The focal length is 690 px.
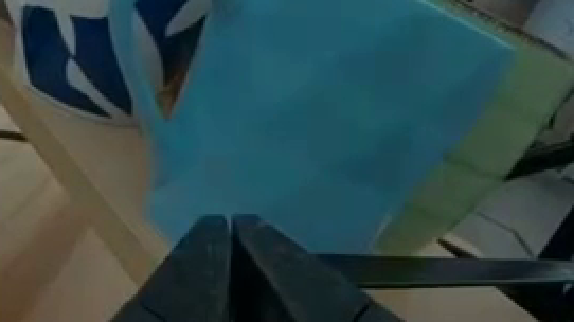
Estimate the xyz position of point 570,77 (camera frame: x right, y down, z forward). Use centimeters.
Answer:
(10.8, -3.3, 28.5)

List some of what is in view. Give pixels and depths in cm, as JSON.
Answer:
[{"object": "blue mug", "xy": [344, 109], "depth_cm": 18.8}]

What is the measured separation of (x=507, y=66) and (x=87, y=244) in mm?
355

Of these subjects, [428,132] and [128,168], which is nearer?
[428,132]

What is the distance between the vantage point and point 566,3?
16.042 ft

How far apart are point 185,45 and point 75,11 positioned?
0.05 m

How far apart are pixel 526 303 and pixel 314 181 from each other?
0.347 feet

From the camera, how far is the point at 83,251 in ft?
1.51

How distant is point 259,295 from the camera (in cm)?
8.8

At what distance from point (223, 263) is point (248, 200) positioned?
0.11m

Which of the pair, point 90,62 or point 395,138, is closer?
point 395,138

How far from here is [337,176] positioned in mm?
197

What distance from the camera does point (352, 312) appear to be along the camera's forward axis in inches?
2.96

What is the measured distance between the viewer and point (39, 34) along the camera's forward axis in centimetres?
25.7

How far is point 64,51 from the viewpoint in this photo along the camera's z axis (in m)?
0.26

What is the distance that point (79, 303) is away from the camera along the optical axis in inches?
16.03

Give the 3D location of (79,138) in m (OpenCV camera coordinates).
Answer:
(-0.079, -0.008, 0.251)
